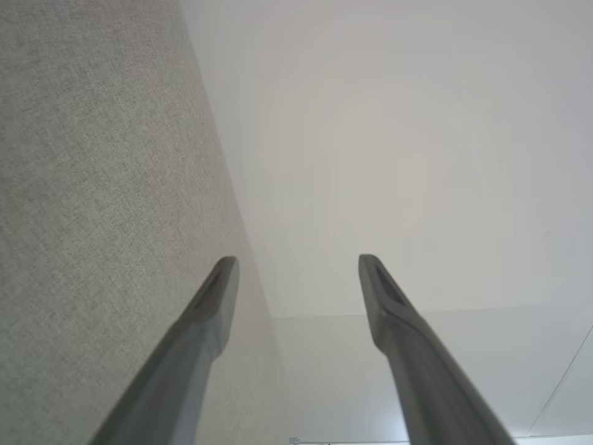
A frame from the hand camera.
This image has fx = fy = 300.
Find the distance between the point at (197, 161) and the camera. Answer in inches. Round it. Somewhere near 11 inches.
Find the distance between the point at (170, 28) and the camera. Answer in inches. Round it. Somewhere near 11 inches.
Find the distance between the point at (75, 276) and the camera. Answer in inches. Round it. Somewhere near 6 inches.
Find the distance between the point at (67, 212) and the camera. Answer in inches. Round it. Somewhere near 6 inches.
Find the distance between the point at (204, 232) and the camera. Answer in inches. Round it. Somewhere near 11 inches.
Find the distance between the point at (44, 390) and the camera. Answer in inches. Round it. Somewhere near 5 inches.
